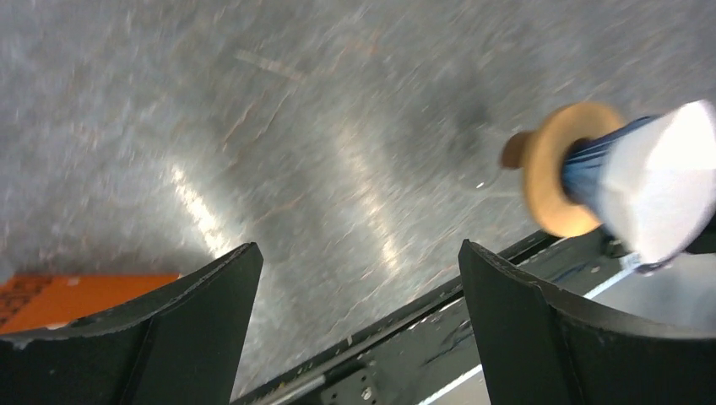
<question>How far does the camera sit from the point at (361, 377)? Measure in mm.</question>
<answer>About 448 millimeters from the camera.</answer>
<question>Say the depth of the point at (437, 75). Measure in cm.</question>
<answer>I'd estimate 41.3 centimeters.</answer>
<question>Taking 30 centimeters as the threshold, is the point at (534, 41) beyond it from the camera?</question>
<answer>yes</answer>
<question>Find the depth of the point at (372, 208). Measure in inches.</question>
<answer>I'd estimate 16.4 inches.</answer>
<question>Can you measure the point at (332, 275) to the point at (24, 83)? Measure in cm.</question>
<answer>approx 32.1 centimeters</answer>
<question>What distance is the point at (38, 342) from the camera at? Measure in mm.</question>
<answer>The point at (38, 342) sits about 47 millimeters away.</answer>
